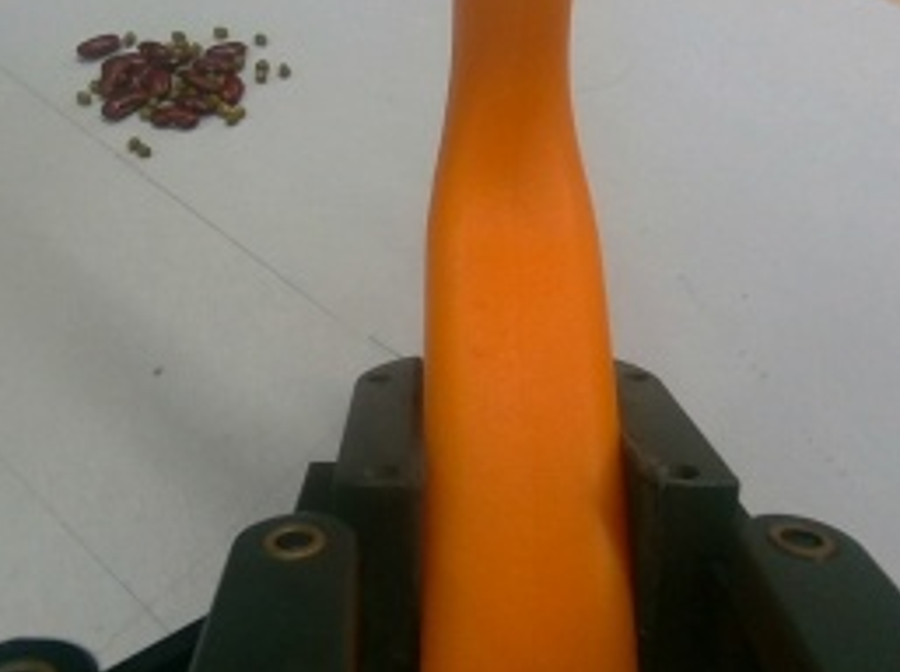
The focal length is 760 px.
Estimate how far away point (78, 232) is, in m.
0.239
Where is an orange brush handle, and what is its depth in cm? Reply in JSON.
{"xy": [530, 631], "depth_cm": 7.6}
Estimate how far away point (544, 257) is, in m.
0.096
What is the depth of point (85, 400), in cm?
20.8
